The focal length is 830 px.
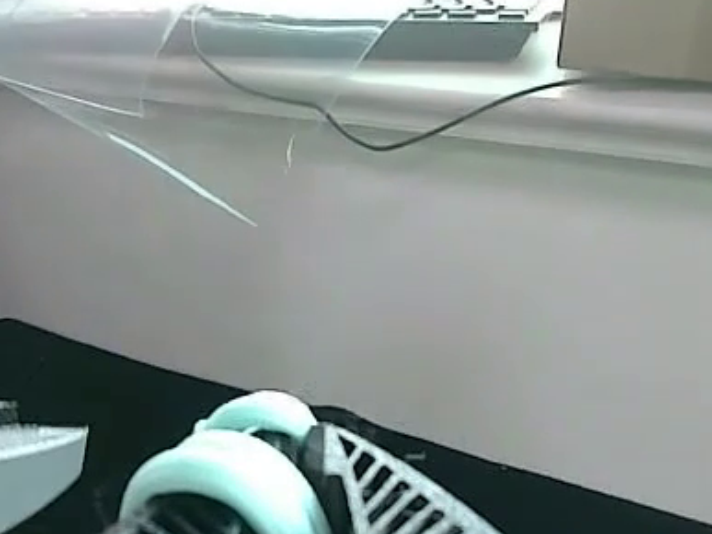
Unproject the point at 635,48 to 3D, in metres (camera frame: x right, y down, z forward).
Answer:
(0.135, -0.105, 0.406)

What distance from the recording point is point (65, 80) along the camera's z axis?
54.4 centimetres

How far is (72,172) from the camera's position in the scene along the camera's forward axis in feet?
2.182

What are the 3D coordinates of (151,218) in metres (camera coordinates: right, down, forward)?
(-0.157, -0.037, 0.642)

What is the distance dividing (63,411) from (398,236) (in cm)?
33.1

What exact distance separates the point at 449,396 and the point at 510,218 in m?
0.148

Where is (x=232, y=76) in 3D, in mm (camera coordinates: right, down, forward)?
(-74, -114, 509)

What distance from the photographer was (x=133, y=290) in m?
0.694

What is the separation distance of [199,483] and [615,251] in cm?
38.6

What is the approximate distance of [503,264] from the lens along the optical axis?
0.500 m

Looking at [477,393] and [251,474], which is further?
[477,393]

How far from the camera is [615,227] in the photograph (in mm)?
454

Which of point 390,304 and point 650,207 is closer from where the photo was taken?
point 650,207

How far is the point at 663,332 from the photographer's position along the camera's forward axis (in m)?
0.468

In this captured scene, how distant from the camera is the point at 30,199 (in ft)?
2.324

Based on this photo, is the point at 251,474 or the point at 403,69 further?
the point at 403,69

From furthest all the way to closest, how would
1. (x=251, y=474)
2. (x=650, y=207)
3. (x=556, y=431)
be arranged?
(x=556, y=431) > (x=650, y=207) > (x=251, y=474)

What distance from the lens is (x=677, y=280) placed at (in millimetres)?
450

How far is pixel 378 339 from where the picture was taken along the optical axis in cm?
57.9

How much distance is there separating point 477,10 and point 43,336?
51.1 cm

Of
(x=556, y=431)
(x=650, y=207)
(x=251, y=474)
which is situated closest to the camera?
(x=251, y=474)

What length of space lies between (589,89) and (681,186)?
2.73 inches

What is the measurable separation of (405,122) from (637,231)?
13.9 centimetres
